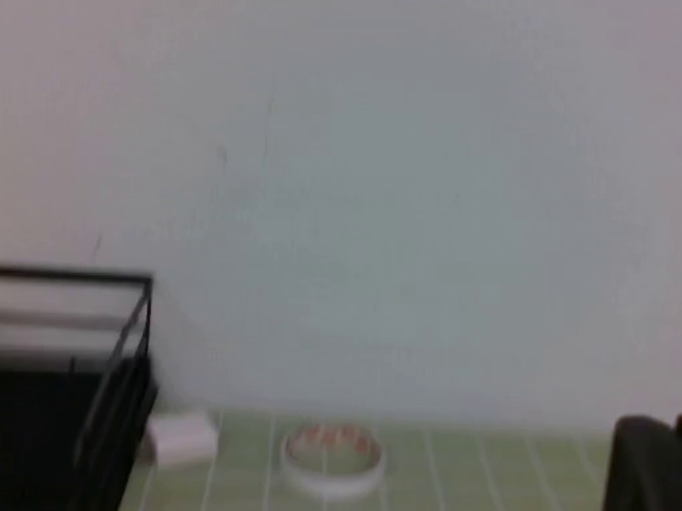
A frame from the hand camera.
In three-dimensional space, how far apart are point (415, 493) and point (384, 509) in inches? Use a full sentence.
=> Point (415, 493) and point (384, 509) sit about 1.4 inches from each other.
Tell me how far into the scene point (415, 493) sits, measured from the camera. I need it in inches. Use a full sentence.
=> Point (415, 493) appears at a camera distance of 26.7 inches.
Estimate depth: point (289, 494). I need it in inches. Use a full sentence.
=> In this image, the depth of point (289, 494) is roughly 26.0 inches.
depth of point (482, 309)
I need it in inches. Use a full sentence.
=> Point (482, 309) has a depth from the camera of 29.3 inches.
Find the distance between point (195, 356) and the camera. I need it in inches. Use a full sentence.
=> The depth of point (195, 356) is 29.9 inches.
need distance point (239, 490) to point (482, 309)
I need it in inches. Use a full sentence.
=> The real-world distance between point (239, 490) and point (482, 309) is approximately 10.7 inches.
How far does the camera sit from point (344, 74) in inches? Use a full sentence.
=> The z-distance from the camera to point (344, 74) is 26.3 inches.
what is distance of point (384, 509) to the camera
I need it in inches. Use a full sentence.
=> Point (384, 509) lies at roughly 25.8 inches from the camera.
